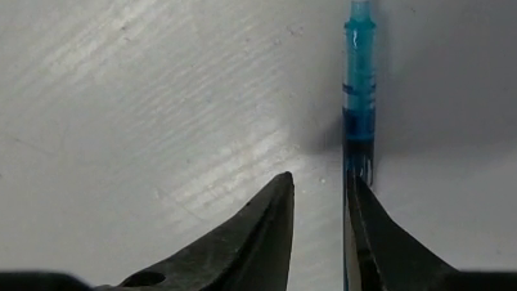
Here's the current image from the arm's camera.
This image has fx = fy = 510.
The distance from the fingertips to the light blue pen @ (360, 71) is 4cm.
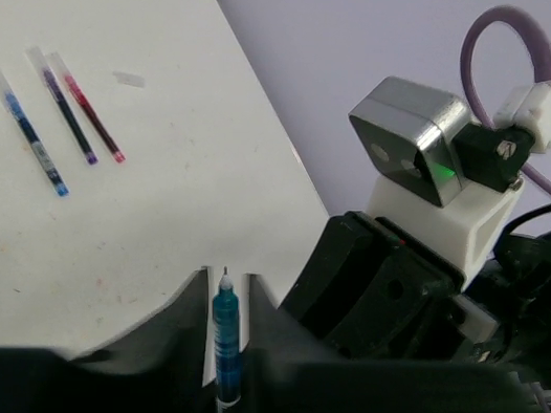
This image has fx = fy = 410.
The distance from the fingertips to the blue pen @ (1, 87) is 39cm.
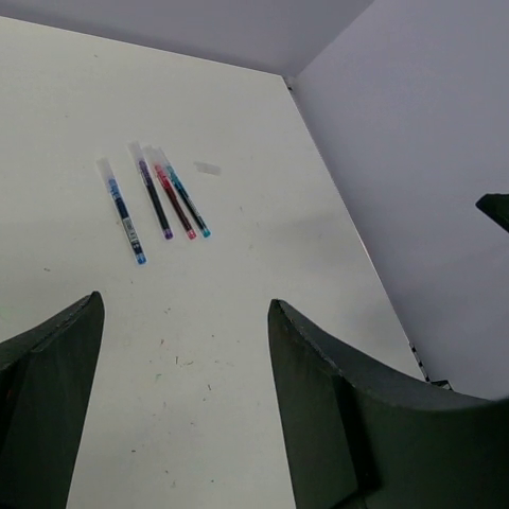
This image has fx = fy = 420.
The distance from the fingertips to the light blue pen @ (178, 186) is 45cm.
